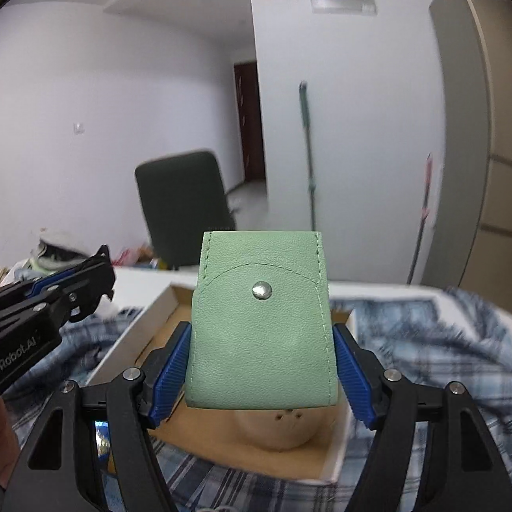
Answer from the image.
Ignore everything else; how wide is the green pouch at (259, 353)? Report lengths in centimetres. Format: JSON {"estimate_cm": 6.6}
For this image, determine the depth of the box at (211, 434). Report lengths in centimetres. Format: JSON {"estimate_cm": 18.0}
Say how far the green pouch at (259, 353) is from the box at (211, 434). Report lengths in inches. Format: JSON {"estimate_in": 5.9}
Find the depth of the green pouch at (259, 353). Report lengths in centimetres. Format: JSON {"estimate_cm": 10.2}
